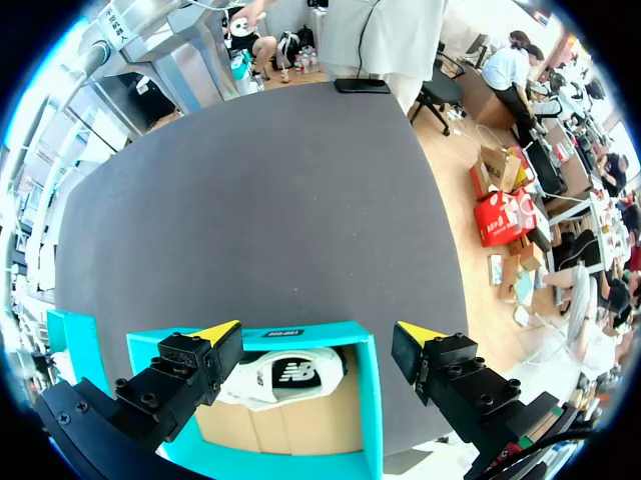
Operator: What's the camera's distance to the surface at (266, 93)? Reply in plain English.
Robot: Around 50.0 centimetres.
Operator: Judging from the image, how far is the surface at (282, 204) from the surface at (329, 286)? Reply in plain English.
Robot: Approximately 17.9 centimetres.
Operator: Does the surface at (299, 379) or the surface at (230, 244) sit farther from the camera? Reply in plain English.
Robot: I think the surface at (230, 244).
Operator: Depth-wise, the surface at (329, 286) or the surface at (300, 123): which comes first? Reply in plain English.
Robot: The nearer one is the surface at (329, 286).
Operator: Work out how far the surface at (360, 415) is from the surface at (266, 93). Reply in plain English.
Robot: Approximately 82.9 centimetres.
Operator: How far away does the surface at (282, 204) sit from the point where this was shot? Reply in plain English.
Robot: About 40.4 centimetres.
